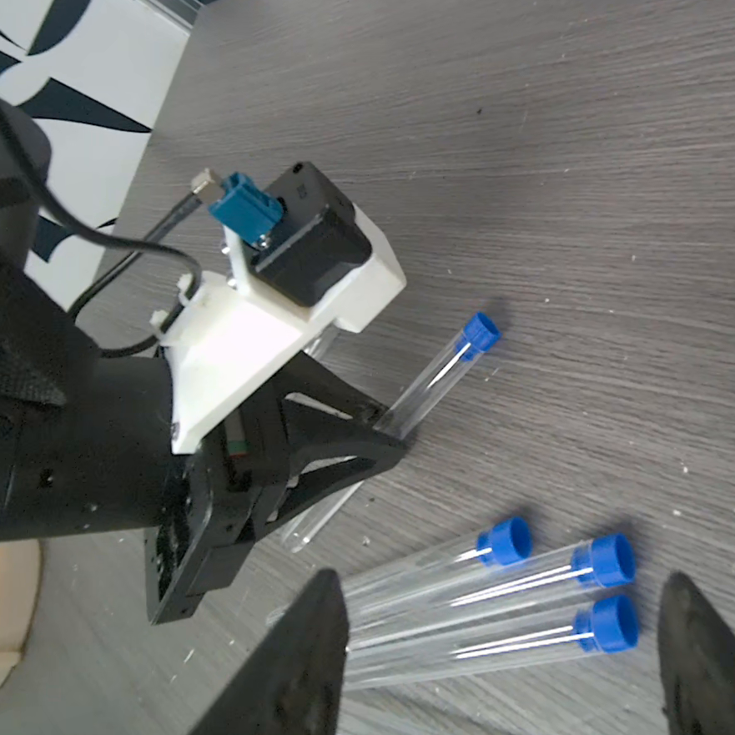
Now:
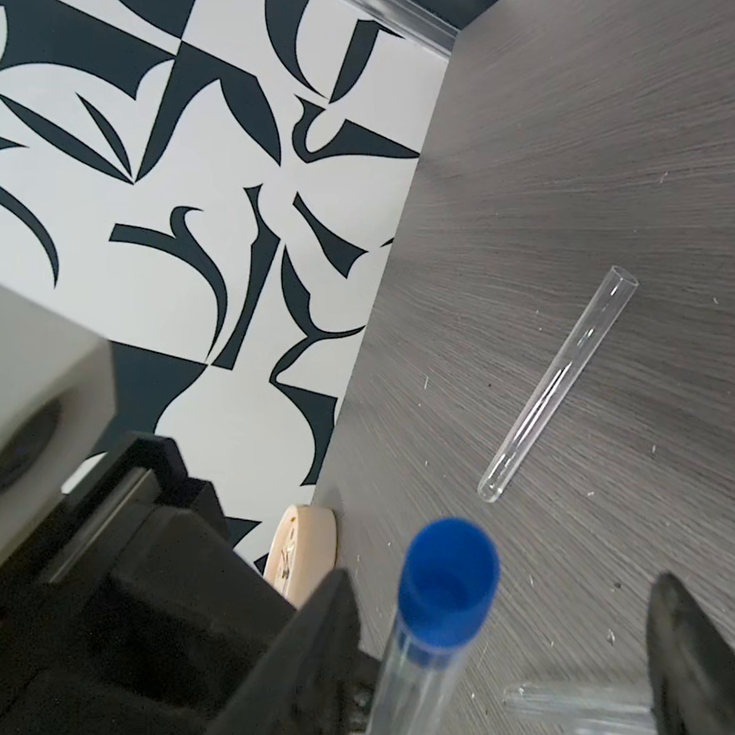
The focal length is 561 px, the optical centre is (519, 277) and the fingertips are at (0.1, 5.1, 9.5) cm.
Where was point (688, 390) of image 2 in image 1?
[428, 339]
